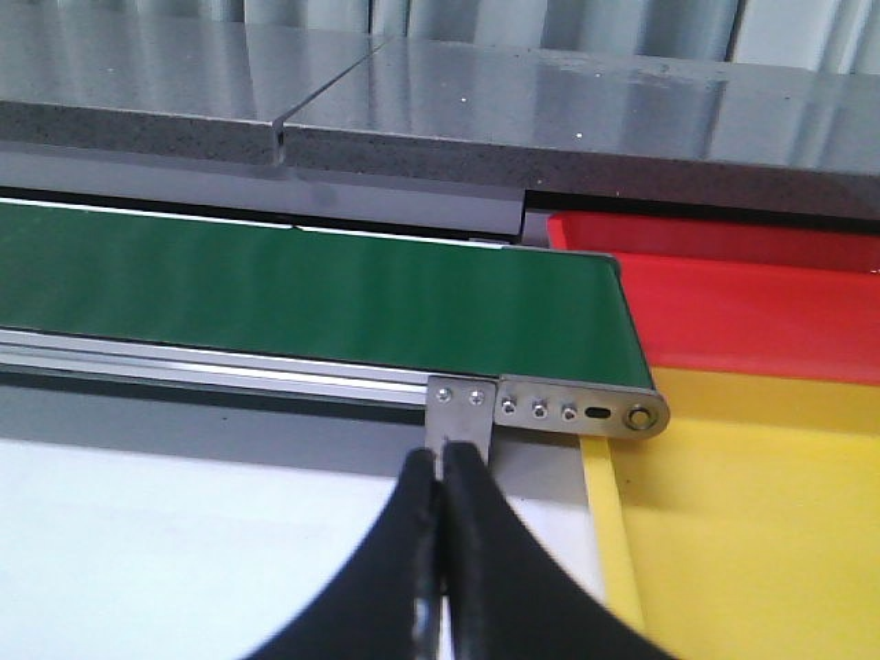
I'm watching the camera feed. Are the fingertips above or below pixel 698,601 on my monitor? above
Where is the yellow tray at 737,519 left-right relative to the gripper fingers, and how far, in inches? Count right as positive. +5.7
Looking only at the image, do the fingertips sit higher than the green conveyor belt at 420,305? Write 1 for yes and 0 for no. 0
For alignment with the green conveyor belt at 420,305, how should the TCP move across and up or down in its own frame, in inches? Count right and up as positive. (-0.5, -2.3)
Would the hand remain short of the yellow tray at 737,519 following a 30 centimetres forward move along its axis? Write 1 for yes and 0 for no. 0
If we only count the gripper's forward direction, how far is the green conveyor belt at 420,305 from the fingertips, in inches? 10.1
